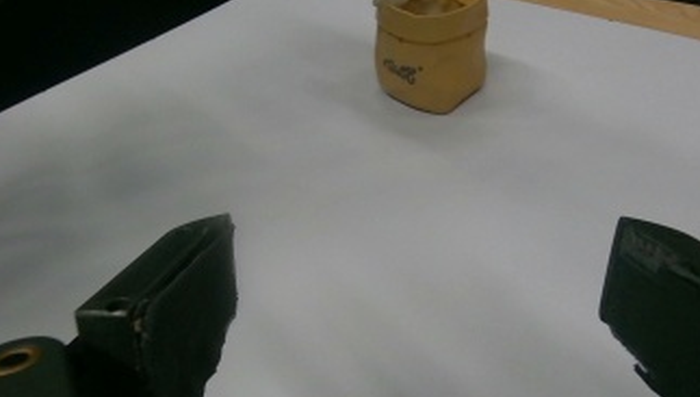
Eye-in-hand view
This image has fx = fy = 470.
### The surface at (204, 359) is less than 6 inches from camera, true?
Yes

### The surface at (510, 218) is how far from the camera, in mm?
270 millimeters

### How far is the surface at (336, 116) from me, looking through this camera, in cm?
37.5 centimeters

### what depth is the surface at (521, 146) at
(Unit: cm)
31.1 centimeters

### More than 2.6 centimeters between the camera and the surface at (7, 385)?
Yes

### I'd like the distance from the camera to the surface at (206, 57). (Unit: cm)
49.0 centimeters

